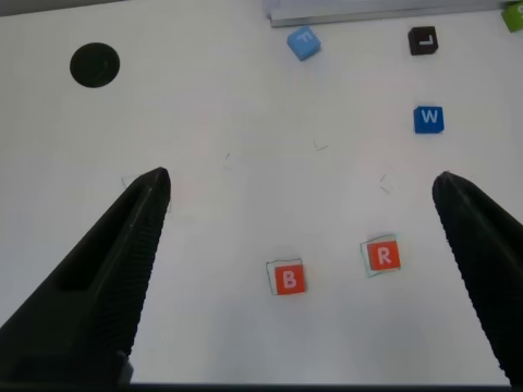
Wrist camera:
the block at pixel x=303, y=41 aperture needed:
32 mm
